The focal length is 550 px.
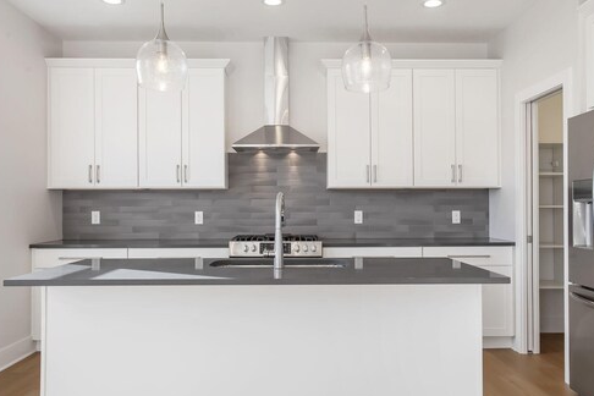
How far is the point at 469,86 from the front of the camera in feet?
15.9

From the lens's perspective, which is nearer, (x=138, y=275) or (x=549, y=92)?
(x=138, y=275)

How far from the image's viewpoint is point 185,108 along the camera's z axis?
4.79 meters

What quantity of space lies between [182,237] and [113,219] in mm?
662

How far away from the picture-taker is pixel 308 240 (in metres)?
4.51

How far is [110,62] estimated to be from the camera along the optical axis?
4778mm

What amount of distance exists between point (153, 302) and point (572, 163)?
258cm

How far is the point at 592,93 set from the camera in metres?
3.43

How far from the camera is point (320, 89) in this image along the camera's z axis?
5115 millimetres

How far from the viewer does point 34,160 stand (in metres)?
4.52

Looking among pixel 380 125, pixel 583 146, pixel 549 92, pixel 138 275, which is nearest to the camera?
pixel 138 275

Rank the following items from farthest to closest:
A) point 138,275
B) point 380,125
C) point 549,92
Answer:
1. point 380,125
2. point 549,92
3. point 138,275

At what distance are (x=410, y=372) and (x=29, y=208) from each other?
335cm

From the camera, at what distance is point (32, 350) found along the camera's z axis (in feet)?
14.5

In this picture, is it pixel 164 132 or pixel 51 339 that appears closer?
pixel 51 339

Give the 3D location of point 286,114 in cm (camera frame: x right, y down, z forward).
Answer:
(-9, -74, 491)

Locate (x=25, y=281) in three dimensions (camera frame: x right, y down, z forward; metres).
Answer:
(-1.13, 0.35, 2.27)

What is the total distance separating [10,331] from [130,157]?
1680 mm

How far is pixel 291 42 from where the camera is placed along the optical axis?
5.09 m

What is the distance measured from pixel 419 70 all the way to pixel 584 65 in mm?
1524

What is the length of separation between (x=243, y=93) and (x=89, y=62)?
1.35 meters

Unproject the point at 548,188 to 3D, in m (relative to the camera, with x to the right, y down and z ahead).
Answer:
(2.40, -0.09, 5.23)

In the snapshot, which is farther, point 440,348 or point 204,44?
point 204,44
